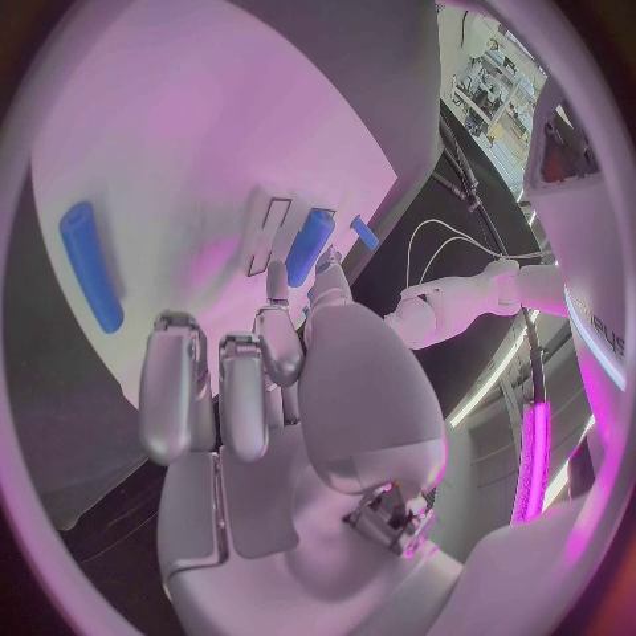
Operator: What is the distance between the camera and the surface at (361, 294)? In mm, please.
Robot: around 791mm
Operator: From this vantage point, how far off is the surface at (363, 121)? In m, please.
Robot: around 0.110m
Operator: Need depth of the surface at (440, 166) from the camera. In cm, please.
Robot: around 49.4cm
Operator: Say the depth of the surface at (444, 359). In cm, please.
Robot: around 86.8cm
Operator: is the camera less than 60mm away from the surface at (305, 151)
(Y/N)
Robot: N
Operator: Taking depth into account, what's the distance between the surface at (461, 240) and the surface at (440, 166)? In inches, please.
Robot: around 9.8in
